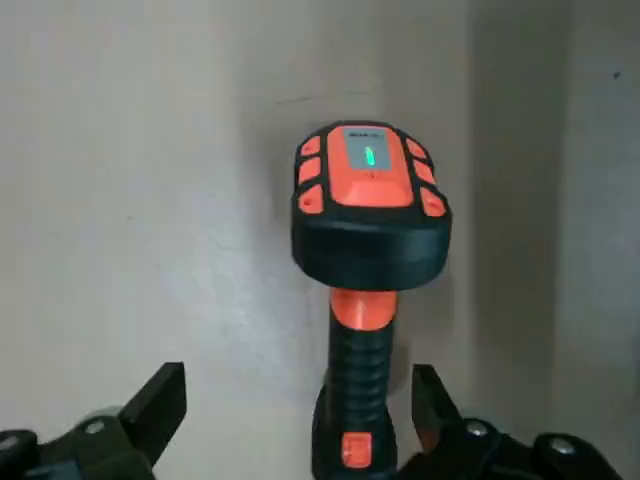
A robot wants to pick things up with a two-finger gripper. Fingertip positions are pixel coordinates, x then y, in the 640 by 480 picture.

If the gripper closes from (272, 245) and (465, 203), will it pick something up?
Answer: Yes

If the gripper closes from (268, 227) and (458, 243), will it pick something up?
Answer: Yes

